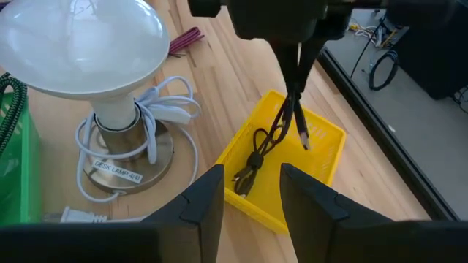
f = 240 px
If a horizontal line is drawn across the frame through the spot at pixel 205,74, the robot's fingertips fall below it.
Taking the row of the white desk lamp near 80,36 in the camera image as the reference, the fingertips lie below it.
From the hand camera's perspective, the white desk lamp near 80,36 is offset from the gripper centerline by 6 cm up.
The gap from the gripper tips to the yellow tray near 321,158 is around 23 cm.
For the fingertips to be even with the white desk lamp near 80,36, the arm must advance 4 cm.
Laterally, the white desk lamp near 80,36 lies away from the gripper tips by 9 cm to the left.
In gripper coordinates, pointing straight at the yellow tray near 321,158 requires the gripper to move down.
